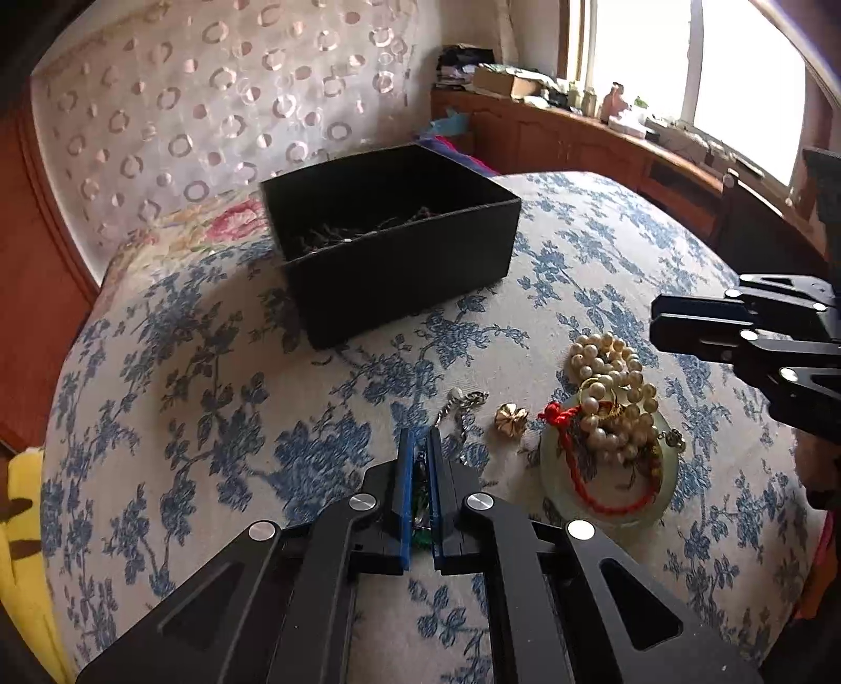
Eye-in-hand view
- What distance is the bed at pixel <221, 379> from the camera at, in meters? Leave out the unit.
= 0.154
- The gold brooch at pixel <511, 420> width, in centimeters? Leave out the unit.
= 1.5
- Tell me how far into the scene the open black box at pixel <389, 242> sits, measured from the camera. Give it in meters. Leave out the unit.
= 0.135
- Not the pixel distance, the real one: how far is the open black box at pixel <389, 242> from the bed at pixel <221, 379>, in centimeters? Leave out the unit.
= 11.6
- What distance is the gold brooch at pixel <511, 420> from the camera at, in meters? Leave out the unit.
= 0.133
